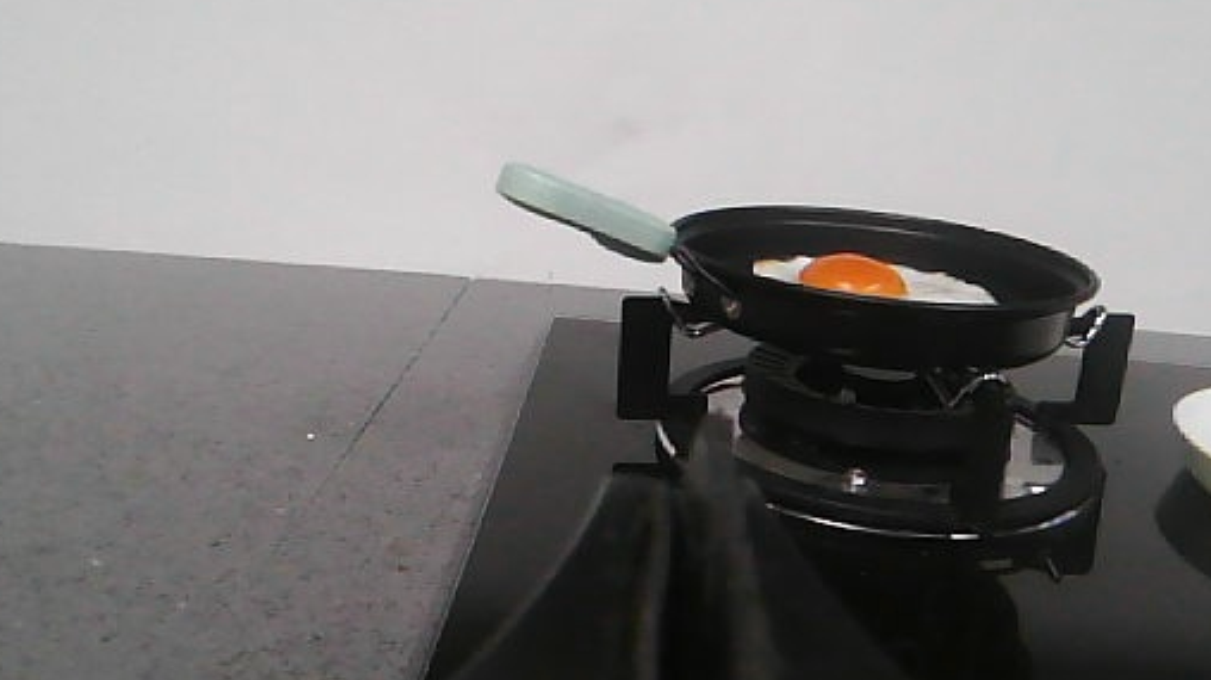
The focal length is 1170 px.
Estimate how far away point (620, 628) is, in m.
0.088
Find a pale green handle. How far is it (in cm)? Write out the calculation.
Pixel: (632, 232)
Endpoints: (501, 172), (670, 249)
Apparent size = √((670 − 501)² + (249 − 172)²) = 186 px
True size ≈ 6.1 cm
Distance from the camera = focal length × true size / apparent size = 1170 × 6.1 / 186 = 38.4 cm
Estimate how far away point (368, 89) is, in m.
0.717
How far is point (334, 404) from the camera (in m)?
0.502
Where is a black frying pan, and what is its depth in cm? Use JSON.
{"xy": [723, 232], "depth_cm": 50.0}
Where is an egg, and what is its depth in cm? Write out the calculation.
Pixel: (845, 273)
Endpoints: (769, 260), (990, 295)
Apparent size = √((990 − 769)² + (295 − 260)²) = 224 px
True size ≈ 9.2 cm
Distance from the camera = focal length × true size / apparent size = 1170 × 9.2 / 224 = 48.1 cm
